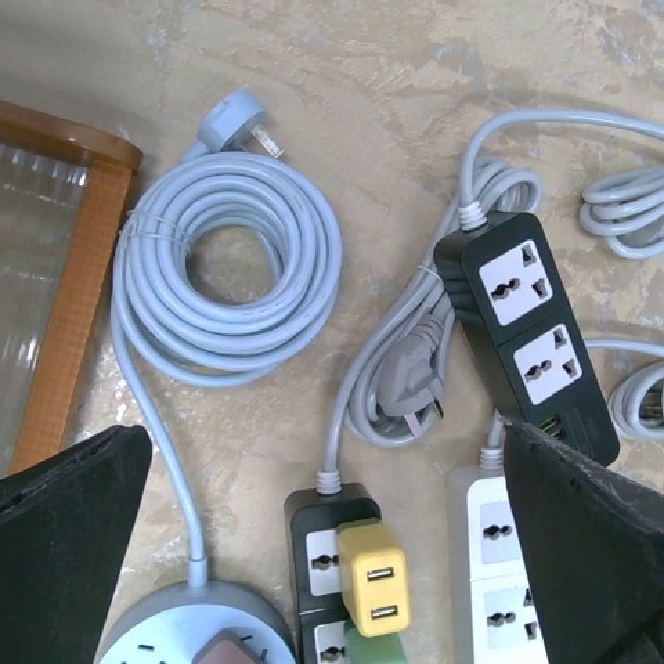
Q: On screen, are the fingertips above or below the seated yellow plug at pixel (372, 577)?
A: Above.
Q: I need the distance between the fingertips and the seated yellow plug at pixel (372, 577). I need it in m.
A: 0.147 m.
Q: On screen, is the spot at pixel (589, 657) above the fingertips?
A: No.
